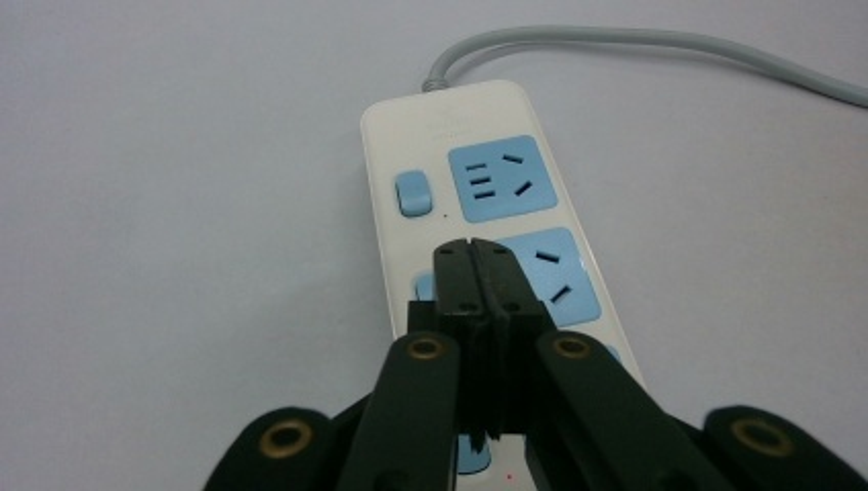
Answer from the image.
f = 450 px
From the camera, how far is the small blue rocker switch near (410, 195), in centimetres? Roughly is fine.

About 16 centimetres from the camera.

